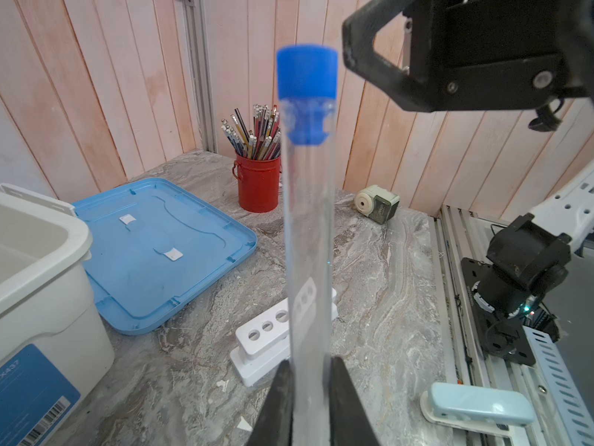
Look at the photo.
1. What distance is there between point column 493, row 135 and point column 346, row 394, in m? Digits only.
0.705
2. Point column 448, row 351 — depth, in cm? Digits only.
34.4
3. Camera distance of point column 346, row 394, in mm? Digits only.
72
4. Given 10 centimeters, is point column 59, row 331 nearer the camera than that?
No
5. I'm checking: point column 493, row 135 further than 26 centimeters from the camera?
Yes
